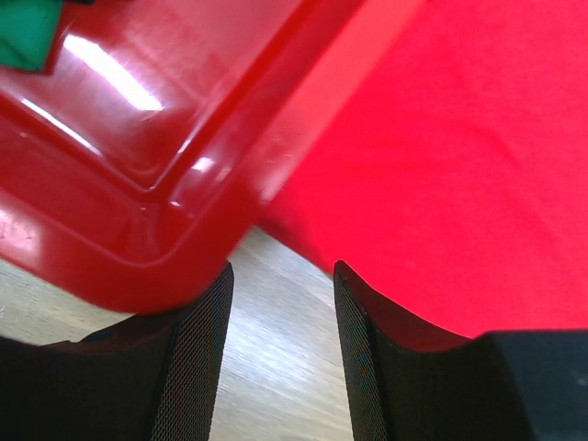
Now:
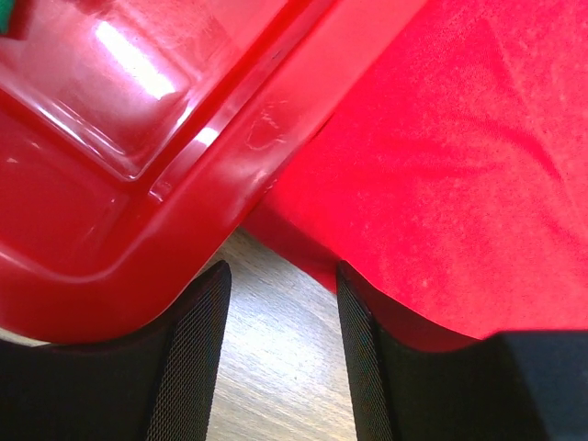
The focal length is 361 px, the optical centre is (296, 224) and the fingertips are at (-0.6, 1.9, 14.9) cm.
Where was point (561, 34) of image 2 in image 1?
[508, 44]
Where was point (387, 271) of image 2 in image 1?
[377, 254]
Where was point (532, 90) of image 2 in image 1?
[488, 92]
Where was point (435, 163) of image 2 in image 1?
[410, 158]
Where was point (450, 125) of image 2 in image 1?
[421, 125]
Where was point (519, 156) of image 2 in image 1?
[483, 148]
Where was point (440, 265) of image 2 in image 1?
[423, 246]
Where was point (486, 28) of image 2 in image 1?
[445, 41]
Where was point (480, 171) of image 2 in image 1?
[451, 163]
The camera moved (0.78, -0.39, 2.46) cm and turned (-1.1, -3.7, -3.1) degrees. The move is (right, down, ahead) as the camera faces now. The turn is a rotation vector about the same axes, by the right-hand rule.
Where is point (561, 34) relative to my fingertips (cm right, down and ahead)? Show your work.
In image 1: (508, 44)
Lens distortion: small
Without the rotation = (508, 44) rotated by (1.1, 3.7, 3.1) degrees = (553, 40)
Parallax in x = 553 − 561 = -8 px, too small to triangulate
Depth by eye ≈ 16.6 cm
Right of the camera ≈ 12.4 cm
Down from the camera ≈ -8.9 cm
From the fingertips = (right, down, depth) − fingertips = (12.4, -8.9, 16.6) − (-0.6, 1.9, 14.9) = (13.0, -10.8, 1.7) cm
Would closing now pinch that exact spot? no
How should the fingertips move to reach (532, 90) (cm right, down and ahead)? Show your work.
In image 1: (488, 92)
Lens distortion: too large to triangulate
Depth by eye ≈ 16.8 cm
Right of the camera ≈ 11.1 cm
Down from the camera ≈ -6.4 cm
From the fingertips = (right, down, depth) − fingertips = (11.1, -6.4, 16.8) − (-0.6, 1.9, 14.9) = (11.7, -8.3, 1.9) cm
Would closing now pinch that exact spot? no
